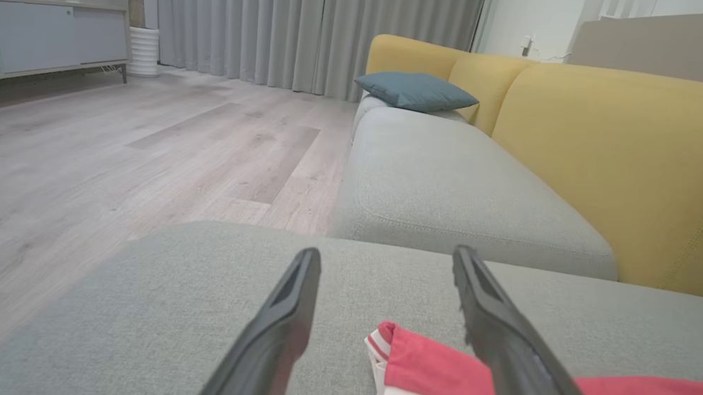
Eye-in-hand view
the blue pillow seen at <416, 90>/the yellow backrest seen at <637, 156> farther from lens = the blue pillow
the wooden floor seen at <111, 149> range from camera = 1.54 meters
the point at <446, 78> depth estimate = 2.67 meters
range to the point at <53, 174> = 1.26 meters
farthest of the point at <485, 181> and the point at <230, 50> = the point at <230, 50>
